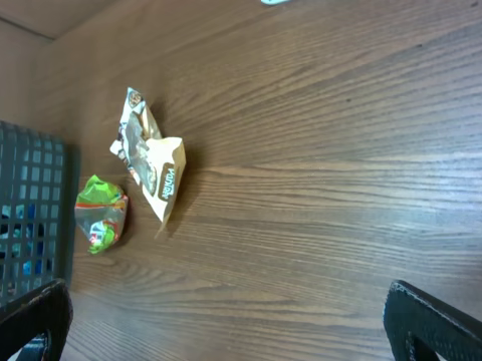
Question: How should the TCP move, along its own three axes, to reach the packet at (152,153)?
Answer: 11.3 cm to the left, 9.8 cm down, 38.8 cm forward.

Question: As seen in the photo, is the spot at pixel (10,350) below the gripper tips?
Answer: Yes.

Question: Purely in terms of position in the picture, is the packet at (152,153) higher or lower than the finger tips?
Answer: Higher.

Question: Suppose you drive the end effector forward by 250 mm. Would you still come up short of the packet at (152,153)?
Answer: Yes.

